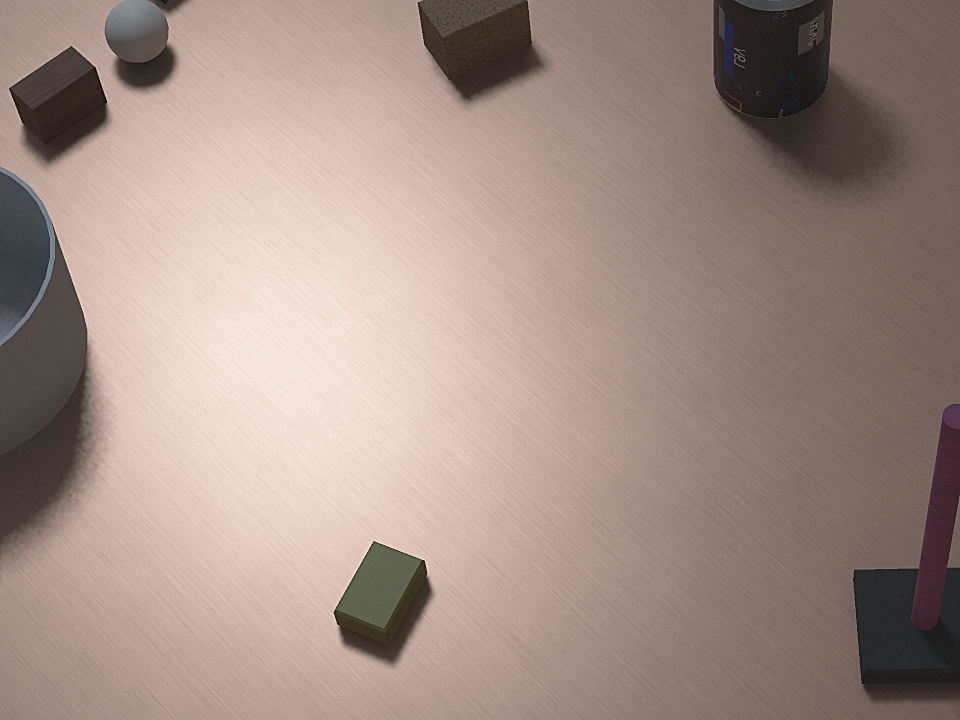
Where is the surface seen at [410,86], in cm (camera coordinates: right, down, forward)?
(-4.6, -18.2, 150.4)

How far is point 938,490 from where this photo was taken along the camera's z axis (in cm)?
111.5

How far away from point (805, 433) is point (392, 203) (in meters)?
0.310

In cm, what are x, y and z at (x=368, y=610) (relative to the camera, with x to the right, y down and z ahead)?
(-6.2, 14.0, 126.6)

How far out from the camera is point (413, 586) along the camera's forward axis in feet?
4.194

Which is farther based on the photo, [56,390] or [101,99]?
[101,99]

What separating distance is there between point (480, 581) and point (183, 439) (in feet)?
0.681

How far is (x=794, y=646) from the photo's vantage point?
4.105 ft

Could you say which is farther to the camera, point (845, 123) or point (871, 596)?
point (845, 123)

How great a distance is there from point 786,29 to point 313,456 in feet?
1.276

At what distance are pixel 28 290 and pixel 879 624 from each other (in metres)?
0.571

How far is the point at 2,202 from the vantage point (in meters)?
1.399

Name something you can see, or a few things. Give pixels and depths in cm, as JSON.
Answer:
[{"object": "ball", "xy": [136, 30], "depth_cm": 150.3}, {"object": "block", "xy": [380, 592], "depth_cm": 127.2}]

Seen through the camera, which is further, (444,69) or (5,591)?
(444,69)

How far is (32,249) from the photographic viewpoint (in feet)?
4.681

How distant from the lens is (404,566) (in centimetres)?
128.0

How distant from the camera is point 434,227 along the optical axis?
1436mm

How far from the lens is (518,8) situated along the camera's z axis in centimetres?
148.3
